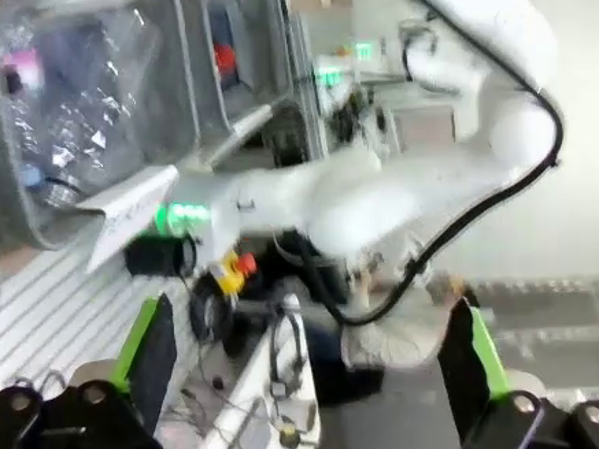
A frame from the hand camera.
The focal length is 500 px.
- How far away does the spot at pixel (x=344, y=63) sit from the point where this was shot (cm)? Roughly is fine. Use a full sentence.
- Along the camera's viewing axis, the spot at pixel (x=344, y=63) is 192 cm out.
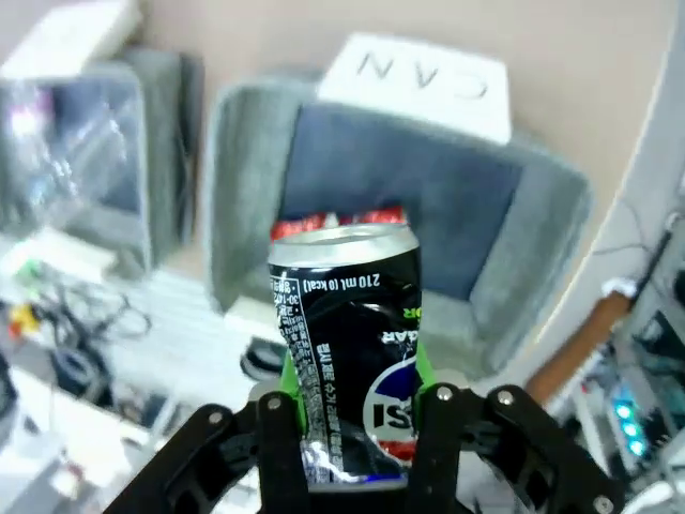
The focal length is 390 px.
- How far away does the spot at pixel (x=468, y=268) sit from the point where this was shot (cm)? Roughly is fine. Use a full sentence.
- Along the camera's viewing axis, the spot at pixel (x=468, y=268) is 38 cm out.
